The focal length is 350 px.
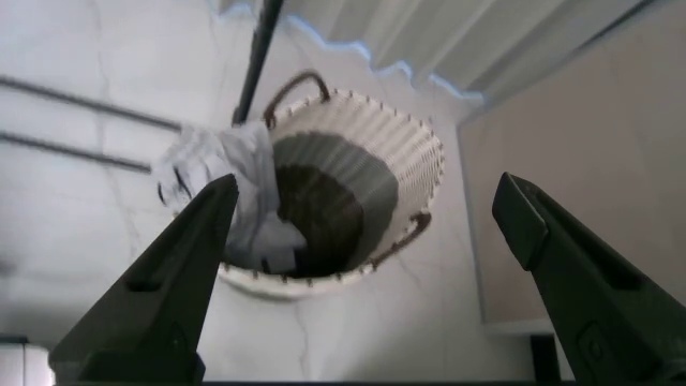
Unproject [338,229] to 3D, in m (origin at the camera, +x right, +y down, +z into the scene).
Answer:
(-0.009, 0.104, 0.975)

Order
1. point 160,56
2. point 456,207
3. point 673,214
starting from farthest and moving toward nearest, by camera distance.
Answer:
1. point 456,207
2. point 160,56
3. point 673,214

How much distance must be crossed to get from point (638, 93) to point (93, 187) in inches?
55.45

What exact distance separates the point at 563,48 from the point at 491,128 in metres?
0.376

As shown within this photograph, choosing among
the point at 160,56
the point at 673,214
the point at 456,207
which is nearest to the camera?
the point at 673,214

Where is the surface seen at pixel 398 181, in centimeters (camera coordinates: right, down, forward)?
(13.6, -2.8, 82.8)

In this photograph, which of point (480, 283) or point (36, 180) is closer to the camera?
point (36, 180)

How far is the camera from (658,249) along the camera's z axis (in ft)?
2.551

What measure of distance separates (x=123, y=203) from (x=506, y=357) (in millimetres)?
1245

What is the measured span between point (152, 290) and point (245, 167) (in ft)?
1.398

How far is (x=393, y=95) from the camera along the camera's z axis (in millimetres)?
1358

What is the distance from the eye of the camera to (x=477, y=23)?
44.68 inches

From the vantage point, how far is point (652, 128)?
84.3cm

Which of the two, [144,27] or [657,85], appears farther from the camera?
[144,27]

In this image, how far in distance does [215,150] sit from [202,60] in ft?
2.462

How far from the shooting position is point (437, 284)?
112.8 centimetres

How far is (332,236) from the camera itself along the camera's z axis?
97.9 centimetres

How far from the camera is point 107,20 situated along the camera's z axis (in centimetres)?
99.9

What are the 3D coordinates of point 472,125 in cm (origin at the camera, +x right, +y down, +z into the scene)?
(52.1, -26.8, 136.9)

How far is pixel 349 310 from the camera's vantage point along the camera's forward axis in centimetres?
98.3

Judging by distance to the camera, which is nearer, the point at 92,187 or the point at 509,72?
the point at 92,187

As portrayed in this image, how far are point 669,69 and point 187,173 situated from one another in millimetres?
1121

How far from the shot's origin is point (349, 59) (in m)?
1.327
